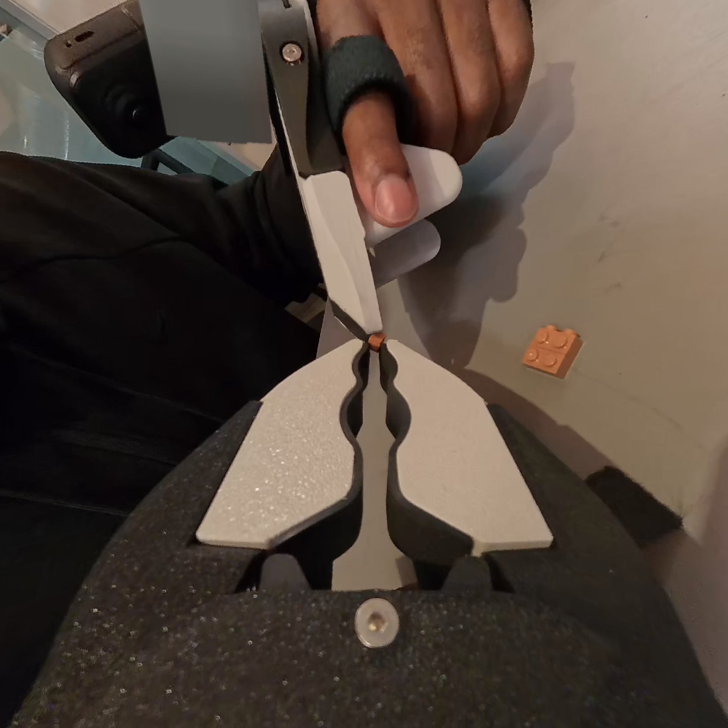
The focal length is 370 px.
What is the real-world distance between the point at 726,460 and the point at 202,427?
27.3 cm

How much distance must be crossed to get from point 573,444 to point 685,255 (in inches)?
2.85

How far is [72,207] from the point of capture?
0.287 meters

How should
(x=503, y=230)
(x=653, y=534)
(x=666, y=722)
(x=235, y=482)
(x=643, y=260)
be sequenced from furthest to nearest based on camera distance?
(x=503, y=230)
(x=643, y=260)
(x=653, y=534)
(x=235, y=482)
(x=666, y=722)

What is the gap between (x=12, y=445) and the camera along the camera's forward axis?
20.6 centimetres

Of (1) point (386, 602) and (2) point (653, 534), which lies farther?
(2) point (653, 534)

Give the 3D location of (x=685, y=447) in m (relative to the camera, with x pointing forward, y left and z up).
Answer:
(0.099, -0.090, -0.023)

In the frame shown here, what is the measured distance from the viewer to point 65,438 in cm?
21.9

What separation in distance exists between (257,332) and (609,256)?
262 millimetres

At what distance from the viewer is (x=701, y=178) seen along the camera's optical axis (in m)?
0.123

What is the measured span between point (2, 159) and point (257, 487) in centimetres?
38.5

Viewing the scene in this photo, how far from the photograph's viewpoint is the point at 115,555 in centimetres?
6.2

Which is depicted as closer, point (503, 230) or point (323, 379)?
point (323, 379)

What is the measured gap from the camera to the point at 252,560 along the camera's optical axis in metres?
0.061

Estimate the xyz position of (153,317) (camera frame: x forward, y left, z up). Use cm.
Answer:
(27.7, 15.6, 3.4)

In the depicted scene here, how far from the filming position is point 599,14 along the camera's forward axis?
0.637ft

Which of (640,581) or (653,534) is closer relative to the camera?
(640,581)

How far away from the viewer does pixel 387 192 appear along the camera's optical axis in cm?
12.0

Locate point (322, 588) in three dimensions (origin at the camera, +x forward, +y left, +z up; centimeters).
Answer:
(18.9, 2.2, -11.7)

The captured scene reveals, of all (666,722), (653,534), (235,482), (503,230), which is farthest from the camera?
(503,230)

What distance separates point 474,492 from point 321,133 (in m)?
0.120

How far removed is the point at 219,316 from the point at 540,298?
9.77 inches

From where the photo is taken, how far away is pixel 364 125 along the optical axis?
12.0 cm
